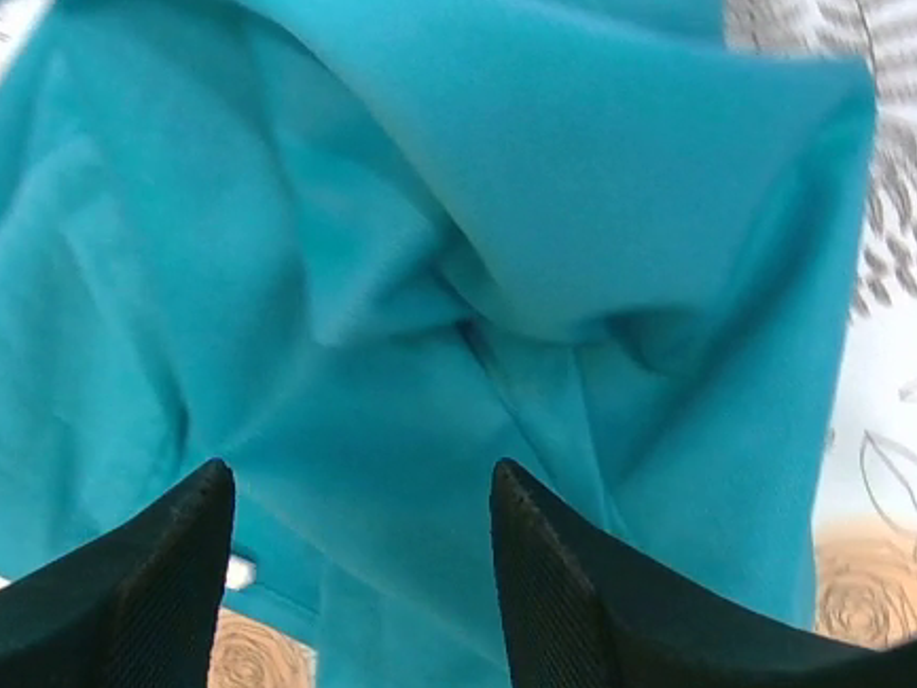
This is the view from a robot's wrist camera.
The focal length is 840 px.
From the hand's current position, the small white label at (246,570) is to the left.
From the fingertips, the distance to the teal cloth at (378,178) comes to 5.3cm.
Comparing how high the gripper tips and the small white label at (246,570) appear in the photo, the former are higher.
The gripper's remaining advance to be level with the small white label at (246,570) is 3.0cm.
